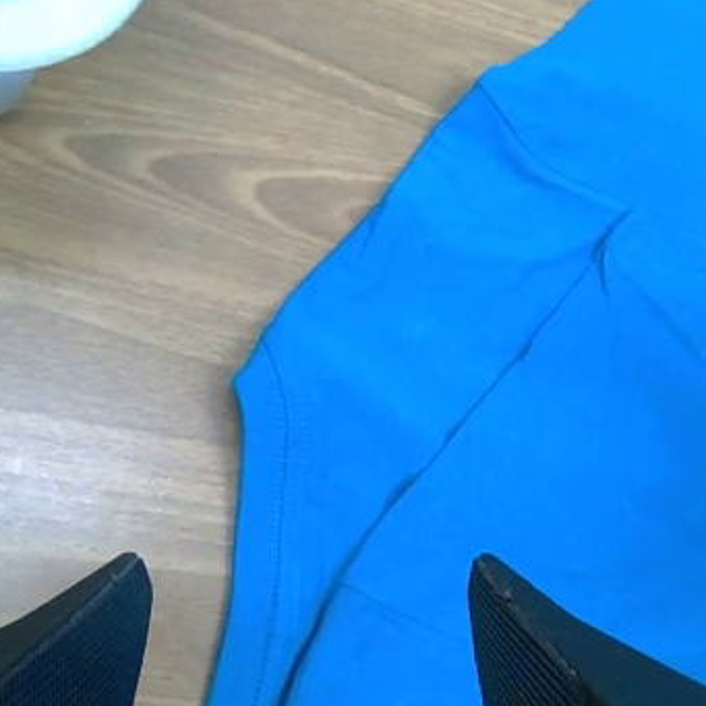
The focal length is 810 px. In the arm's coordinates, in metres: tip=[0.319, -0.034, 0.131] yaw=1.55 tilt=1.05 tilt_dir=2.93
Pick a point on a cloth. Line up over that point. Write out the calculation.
Cloth: at (649, 249)
Spot straight below the gripper: (204, 579)
Offset right in the picture ≈ 0.173 m
Offset up in the picture ≈ 0.131 m
Picture right, in the arm's axes = (cos(yaw), sin(yaw)) = (cos(1.55), sin(1.55)) = (0.021, 1.000)
Picture up, in the arm's axes = (-sin(yaw), cos(yaw)) = (-1.000, 0.021)
Move = offset right · picture right + offset up · picture up = 0.173 · (0.021, 1.000) + 0.131 · (-1.000, 0.021) = (-0.127, 0.176) m
New position = tip + move = (0.319, -0.034) + (-0.127, 0.176) = (0.192, 0.142) m
Length of the move = √((-0.127)² + 0.176²) = 0.217 m
Lined up to begin with (within 0.02 m)? 0.217 ≥ 0.02, so no
